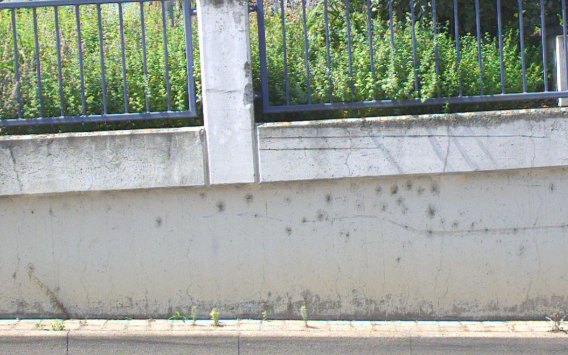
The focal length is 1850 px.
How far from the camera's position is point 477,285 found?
36.8 feet

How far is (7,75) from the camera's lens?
11.5 meters

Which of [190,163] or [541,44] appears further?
[541,44]

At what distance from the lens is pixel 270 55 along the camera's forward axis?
1142 cm

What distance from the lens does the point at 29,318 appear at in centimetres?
1124

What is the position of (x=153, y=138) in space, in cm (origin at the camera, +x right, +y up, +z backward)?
(-78, 23, -1105)

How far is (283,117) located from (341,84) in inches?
16.1

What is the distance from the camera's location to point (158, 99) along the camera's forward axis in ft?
37.1

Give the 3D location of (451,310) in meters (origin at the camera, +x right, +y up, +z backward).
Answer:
(1.02, -0.80, -11.23)

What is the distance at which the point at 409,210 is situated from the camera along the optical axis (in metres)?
11.2

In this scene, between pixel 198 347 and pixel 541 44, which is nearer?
pixel 198 347

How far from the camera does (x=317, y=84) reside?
37.5 ft

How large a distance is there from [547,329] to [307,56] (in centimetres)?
228

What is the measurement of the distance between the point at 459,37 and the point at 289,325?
233 centimetres

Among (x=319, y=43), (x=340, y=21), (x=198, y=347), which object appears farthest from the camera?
(x=340, y=21)

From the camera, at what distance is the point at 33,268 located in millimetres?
11258

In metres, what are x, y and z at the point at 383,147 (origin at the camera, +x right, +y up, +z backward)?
(0.60, 0.18, -11.07)

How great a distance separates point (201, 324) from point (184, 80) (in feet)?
4.90

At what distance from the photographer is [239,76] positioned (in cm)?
1101

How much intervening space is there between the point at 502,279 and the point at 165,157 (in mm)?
2171

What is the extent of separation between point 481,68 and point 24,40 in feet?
9.70

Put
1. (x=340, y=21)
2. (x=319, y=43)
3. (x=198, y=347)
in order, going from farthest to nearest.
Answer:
(x=340, y=21) → (x=319, y=43) → (x=198, y=347)

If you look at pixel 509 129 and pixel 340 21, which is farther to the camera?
pixel 340 21
